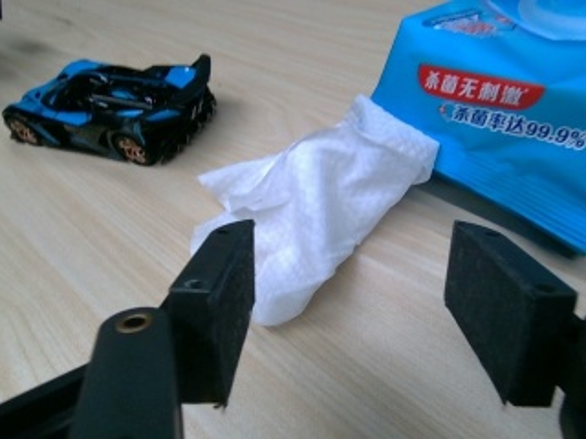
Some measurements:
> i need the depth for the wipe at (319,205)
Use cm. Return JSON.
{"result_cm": 14.3}
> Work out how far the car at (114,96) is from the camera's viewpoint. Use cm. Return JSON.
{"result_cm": 23.1}
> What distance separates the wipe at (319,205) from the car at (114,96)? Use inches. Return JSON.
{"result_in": 6.4}
